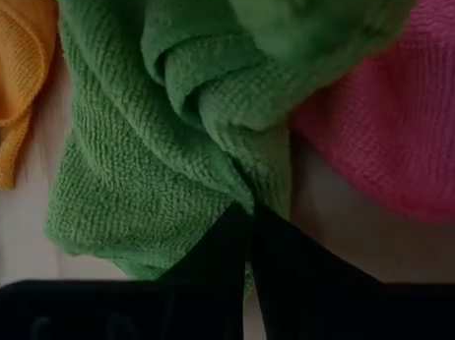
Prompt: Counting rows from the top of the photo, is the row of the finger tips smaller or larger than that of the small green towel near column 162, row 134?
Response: larger

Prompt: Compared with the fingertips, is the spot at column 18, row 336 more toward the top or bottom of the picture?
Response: bottom

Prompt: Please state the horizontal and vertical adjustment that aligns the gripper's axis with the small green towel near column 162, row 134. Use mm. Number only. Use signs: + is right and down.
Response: -31, -29

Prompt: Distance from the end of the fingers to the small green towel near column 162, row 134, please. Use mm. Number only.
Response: 43

